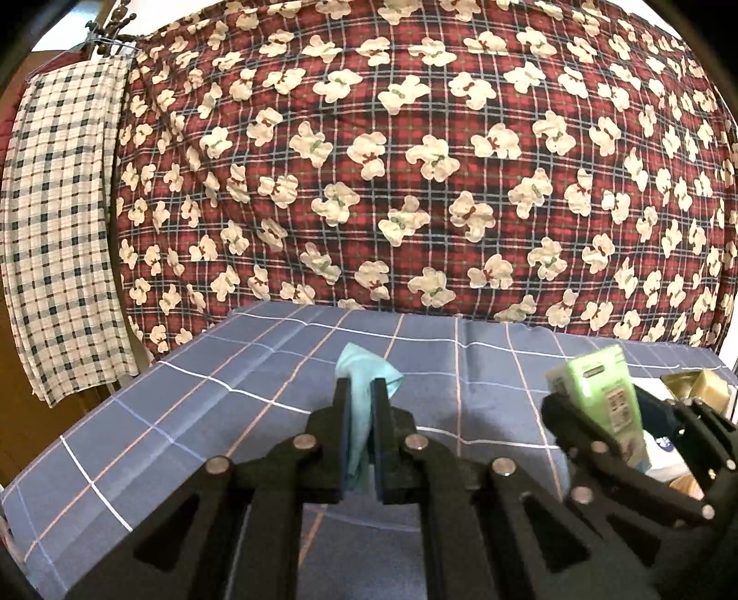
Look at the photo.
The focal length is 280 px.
pixel <509, 399> depth estimate (metres) = 0.261
pixel <249, 105> distance from lens (metres) = 0.373
depth of pixel <264, 230> (metres) = 0.477
pixel <361, 427> camera distance (metres) = 0.105
pixel <468, 315> z-depth (metres) = 0.451
